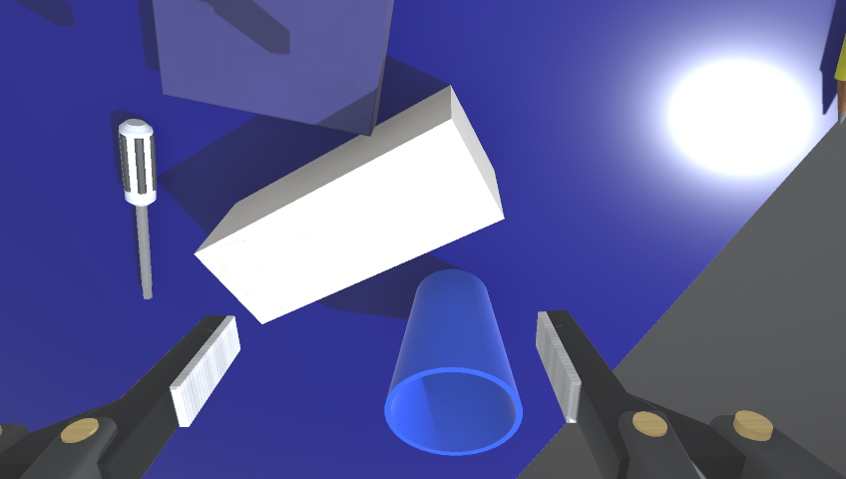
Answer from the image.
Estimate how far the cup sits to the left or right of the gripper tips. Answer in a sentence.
Centering the tool tip on the cup calls for a sideways translation of 22mm right.
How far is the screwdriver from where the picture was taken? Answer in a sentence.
From where the picture was taken, the screwdriver is about 238mm away.
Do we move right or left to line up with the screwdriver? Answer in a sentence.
From the hand's current position, the screwdriver is to the left.
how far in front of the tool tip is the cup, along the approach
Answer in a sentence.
In the pointing direction, the distance still to close between the jaws and the cup is 90mm.
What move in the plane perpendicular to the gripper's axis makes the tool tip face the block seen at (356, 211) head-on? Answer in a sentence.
Lining the jaws up with the block seen at (356, 211) requires a translation of 21mm left and 0mm up.
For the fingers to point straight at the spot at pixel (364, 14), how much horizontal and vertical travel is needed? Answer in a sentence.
Relative to where the gripper currently aims, the spot at pixel (364, 14) lies 15mm left and 78mm up.
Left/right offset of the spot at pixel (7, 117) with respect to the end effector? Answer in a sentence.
To be in line with the spot at pixel (7, 117), the fingertips should slide 207mm left.
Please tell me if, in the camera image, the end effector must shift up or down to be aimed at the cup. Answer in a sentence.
Judging by the wrist camera, the tool tip reaches alignment with the cup by moving down.
